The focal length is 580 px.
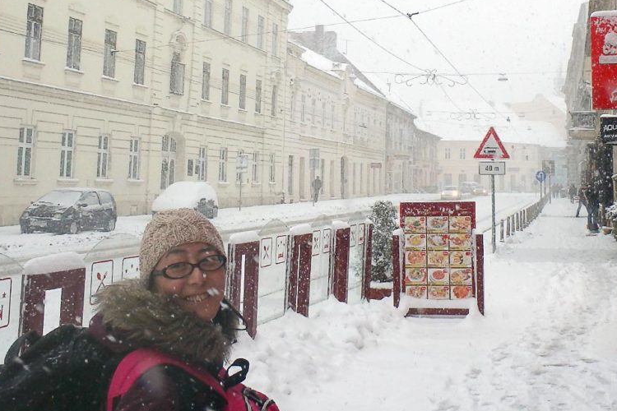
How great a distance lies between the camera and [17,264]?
3.08 m

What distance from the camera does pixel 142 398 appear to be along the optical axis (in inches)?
48.2

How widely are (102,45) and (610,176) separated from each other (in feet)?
62.1

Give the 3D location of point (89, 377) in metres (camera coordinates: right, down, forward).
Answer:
(-0.48, 0.38, 1.28)

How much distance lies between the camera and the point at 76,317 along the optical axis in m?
3.43

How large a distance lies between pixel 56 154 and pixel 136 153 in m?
4.25

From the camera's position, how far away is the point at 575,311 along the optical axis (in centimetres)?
746

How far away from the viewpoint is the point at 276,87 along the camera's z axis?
1376 inches

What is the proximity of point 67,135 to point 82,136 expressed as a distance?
642 mm

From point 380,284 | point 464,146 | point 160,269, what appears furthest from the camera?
point 464,146

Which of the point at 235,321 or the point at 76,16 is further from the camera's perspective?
the point at 76,16

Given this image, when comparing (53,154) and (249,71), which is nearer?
(53,154)

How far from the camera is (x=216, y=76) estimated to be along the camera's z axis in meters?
29.1

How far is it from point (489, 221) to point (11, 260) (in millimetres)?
23403

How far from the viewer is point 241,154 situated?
1221 inches

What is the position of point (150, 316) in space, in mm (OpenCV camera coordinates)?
(-371, 261, 1370)

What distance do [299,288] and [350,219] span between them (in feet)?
57.2

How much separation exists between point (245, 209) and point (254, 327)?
24441mm

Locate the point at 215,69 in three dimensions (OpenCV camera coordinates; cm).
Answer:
(-464, -679, 2894)

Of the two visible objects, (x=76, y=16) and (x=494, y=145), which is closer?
(x=494, y=145)

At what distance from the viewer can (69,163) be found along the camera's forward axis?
67.5 feet

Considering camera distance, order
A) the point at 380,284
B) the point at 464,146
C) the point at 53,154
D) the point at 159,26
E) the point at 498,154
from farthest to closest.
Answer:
the point at 464,146
the point at 159,26
the point at 53,154
the point at 498,154
the point at 380,284

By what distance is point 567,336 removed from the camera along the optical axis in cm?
614
